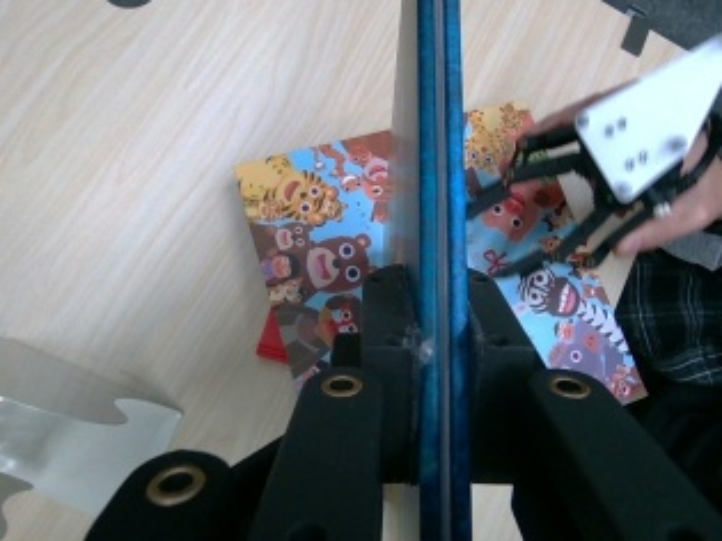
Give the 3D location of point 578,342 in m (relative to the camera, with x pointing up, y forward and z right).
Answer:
(-0.057, 0.383, 0.171)

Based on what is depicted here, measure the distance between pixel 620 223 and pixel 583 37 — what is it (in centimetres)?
26.5

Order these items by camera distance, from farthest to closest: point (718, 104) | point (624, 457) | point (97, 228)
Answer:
point (718, 104)
point (97, 228)
point (624, 457)

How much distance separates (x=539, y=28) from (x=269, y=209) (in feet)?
1.080

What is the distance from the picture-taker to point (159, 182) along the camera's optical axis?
1.348ft

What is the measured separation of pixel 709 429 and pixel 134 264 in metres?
0.508

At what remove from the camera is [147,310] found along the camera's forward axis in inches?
15.28

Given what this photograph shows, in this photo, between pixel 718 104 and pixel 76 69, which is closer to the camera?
pixel 76 69

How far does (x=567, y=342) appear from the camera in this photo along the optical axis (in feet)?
1.254

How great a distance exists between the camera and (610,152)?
0.270m

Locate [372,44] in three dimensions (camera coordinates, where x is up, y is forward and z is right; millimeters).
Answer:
(210, 462, 11)

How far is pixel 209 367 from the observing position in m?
0.384

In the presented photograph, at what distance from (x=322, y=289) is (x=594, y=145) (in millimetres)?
207

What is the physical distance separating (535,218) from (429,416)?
35.8 cm

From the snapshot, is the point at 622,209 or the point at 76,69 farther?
the point at 76,69

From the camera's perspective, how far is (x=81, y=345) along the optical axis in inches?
14.86

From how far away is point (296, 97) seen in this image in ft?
1.446

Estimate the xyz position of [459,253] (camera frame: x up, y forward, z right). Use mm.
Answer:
(3, 85, 17)

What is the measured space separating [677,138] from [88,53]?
0.447m

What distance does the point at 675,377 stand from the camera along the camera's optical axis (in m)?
0.451

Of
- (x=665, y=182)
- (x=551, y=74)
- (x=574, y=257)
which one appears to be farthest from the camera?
(x=551, y=74)

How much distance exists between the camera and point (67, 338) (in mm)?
378

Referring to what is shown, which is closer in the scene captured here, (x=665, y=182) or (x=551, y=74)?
(x=665, y=182)
